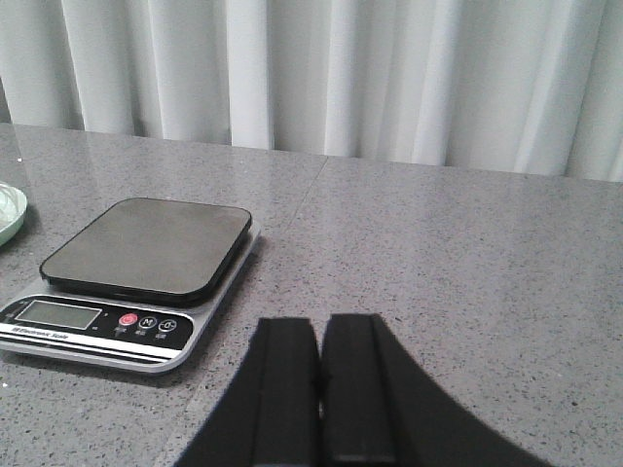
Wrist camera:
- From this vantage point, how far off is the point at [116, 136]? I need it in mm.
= 769
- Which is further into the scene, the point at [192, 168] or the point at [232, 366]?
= point at [192, 168]
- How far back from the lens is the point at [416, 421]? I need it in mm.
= 72
